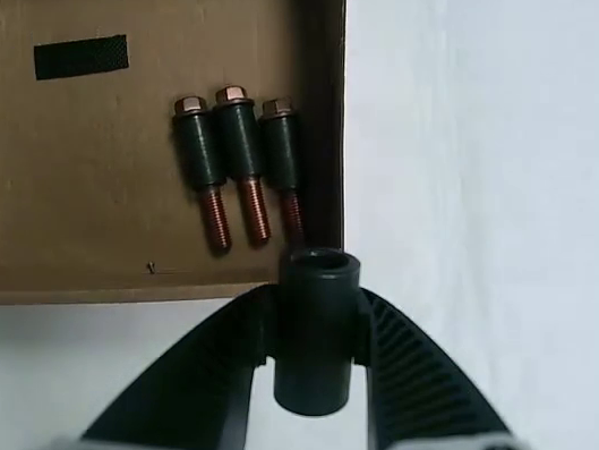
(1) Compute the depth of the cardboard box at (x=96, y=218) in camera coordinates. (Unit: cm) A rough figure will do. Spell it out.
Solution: twenty-seven centimetres
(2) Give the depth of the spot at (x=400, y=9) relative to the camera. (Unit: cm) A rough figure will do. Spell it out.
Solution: twenty-five centimetres
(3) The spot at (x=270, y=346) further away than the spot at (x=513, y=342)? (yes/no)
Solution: no
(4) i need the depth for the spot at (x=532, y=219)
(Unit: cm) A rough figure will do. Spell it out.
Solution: twenty-four centimetres
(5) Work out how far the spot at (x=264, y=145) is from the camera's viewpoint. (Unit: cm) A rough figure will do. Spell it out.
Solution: twenty-five centimetres
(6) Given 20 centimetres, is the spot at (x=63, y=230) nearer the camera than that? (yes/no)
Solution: no
